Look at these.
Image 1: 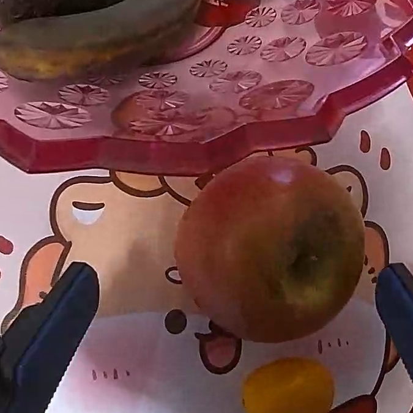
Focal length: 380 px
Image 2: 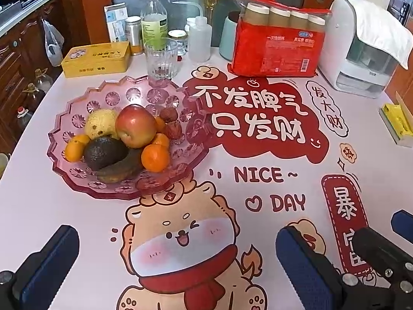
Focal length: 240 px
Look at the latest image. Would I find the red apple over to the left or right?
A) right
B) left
B)
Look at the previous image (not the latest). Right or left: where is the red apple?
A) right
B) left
A)
